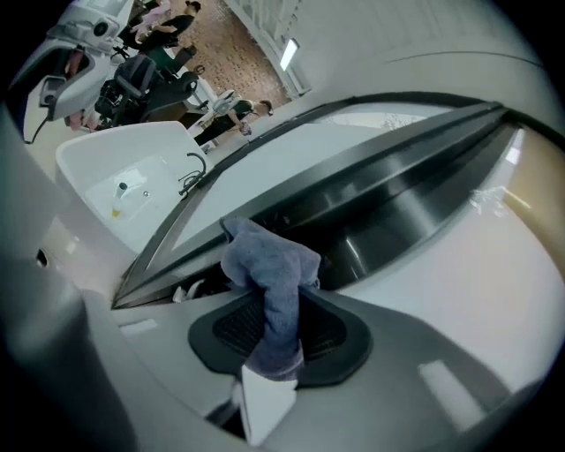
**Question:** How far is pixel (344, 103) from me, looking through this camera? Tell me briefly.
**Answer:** In camera coordinates, pixel (344, 103) has a depth of 1.258 m.

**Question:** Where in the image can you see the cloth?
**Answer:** (274, 277)

